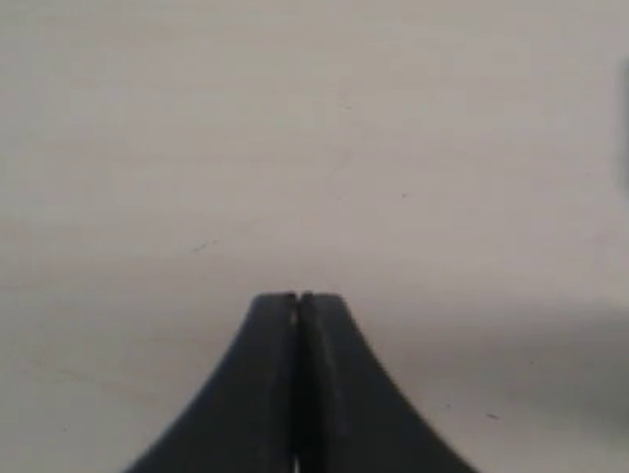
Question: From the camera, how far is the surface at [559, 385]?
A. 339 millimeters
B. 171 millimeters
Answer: A. 339 millimeters

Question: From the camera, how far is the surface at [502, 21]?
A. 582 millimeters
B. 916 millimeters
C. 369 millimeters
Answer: A. 582 millimeters

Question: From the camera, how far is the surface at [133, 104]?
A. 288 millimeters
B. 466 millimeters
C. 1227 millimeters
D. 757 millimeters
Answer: B. 466 millimeters

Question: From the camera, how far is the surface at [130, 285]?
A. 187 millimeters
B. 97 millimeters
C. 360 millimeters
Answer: C. 360 millimeters

